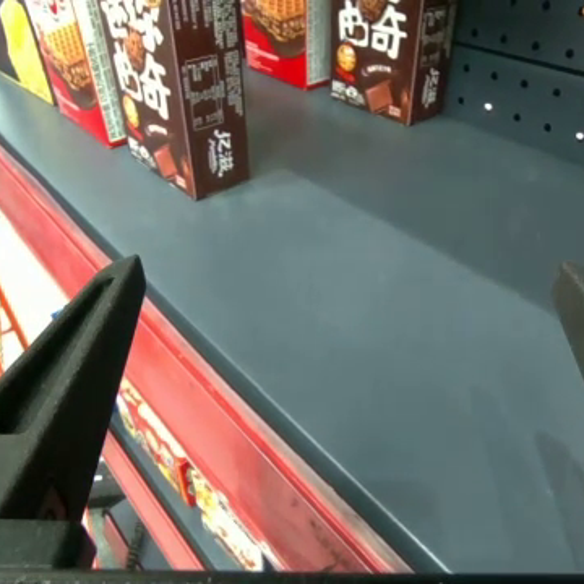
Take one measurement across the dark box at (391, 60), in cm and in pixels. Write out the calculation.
Actual span ~ 11.1 cm
Edges: (335, 60), (448, 62)
Apparent span = sqrt((448 - 335)**2 + (62 - 60)**2) = 113 px
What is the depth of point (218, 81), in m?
0.36
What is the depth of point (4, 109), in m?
0.51
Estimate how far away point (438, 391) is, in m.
0.25
